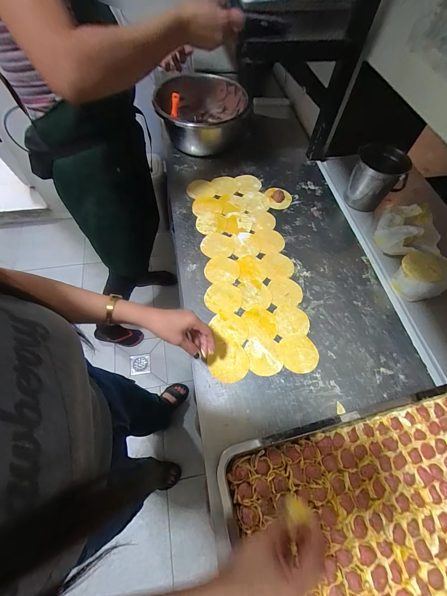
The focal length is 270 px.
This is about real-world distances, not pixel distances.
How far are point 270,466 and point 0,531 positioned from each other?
1.200 feet

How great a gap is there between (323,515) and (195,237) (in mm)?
614

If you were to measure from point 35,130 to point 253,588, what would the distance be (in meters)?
0.98

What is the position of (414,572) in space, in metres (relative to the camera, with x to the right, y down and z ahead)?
(0.274, 0.392, 0.380)

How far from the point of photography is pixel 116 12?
0.46 metres

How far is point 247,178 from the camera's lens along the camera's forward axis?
2.664 feet

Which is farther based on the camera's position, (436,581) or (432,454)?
(432,454)

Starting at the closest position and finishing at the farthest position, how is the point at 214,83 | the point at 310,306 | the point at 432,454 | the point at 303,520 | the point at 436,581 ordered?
1. the point at 303,520
2. the point at 436,581
3. the point at 432,454
4. the point at 310,306
5. the point at 214,83

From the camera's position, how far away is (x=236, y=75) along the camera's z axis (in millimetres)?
888

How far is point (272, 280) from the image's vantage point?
25.15 inches

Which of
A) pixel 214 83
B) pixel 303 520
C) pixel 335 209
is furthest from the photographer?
pixel 214 83

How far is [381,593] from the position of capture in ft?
1.20

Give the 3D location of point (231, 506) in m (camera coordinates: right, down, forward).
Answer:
(0.011, 0.314, 0.400)

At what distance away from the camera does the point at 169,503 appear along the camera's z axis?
108.0cm

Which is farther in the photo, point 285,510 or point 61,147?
point 61,147

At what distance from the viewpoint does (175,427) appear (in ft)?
3.91

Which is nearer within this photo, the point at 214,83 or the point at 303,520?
the point at 303,520

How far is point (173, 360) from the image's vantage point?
53.11 inches

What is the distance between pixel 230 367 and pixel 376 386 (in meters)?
0.29

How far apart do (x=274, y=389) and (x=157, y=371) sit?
936 mm

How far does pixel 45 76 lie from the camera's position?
0.45 meters

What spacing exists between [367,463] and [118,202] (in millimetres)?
862

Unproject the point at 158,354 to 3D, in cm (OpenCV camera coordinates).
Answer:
(-33.3, 29.0, 136.5)
